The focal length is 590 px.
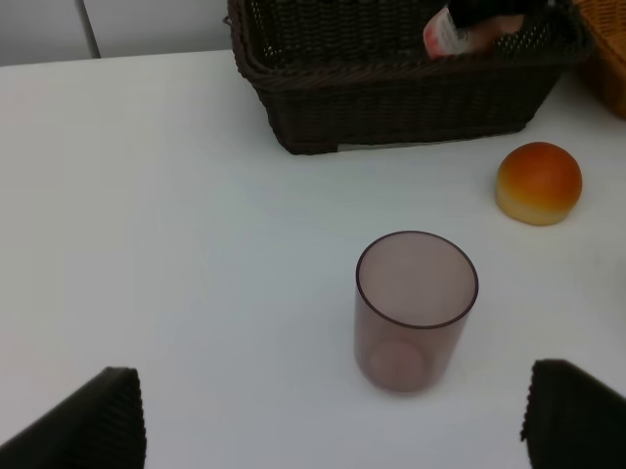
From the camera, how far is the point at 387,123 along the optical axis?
51.4 cm

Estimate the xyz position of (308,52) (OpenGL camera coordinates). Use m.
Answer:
(-0.003, 0.188, -0.625)

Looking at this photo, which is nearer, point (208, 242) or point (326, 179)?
point (208, 242)

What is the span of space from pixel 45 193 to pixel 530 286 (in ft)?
1.310

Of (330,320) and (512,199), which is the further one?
(512,199)

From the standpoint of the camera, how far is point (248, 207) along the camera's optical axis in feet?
1.632

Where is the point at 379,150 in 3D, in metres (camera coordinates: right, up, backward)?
(0.061, 0.074, -0.542)

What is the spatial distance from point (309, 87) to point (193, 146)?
0.145 meters

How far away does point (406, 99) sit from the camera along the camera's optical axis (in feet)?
1.602

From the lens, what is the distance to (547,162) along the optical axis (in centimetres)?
45.6

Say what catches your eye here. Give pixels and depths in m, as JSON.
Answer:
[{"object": "translucent mauve cup", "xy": [416, 308], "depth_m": 0.394}]

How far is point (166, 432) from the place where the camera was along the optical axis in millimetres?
375

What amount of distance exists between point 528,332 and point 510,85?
202 millimetres

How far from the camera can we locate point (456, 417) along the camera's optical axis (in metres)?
0.381

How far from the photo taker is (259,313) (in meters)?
0.430

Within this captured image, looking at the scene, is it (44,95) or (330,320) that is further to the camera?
(44,95)

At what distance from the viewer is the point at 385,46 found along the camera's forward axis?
0.633 metres

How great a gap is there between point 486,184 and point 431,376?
0.208 meters
